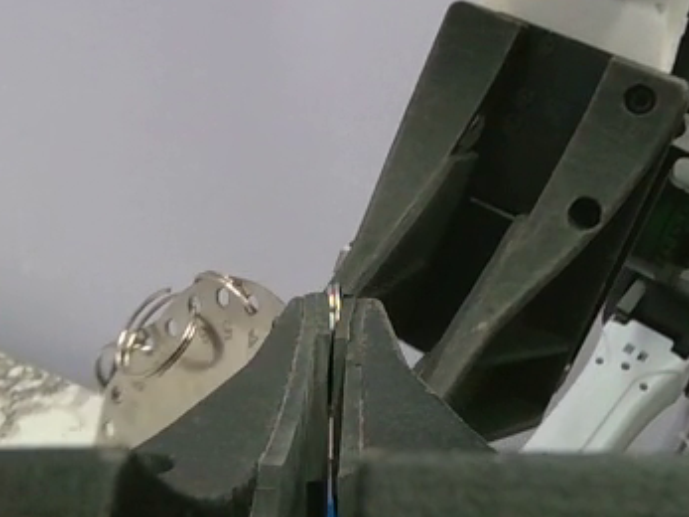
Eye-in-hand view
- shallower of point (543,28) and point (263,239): point (543,28)
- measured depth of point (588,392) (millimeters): 539
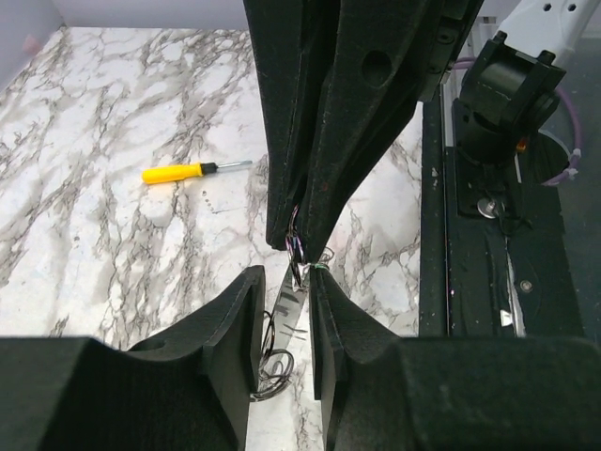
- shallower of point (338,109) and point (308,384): point (338,109)
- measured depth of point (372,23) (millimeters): 85
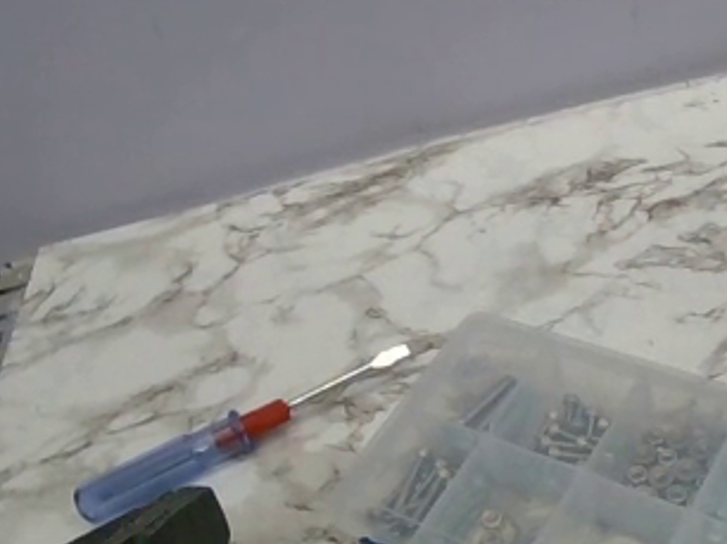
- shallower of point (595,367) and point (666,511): point (666,511)
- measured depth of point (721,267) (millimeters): 511
